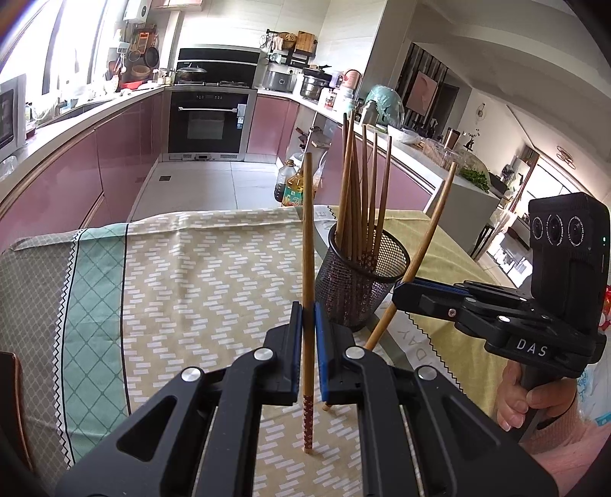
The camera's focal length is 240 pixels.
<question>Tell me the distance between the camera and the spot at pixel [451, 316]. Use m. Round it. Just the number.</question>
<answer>0.1</answer>
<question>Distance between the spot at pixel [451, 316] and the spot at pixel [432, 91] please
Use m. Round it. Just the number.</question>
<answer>4.2</answer>
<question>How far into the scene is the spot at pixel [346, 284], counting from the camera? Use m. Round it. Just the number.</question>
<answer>0.2</answer>
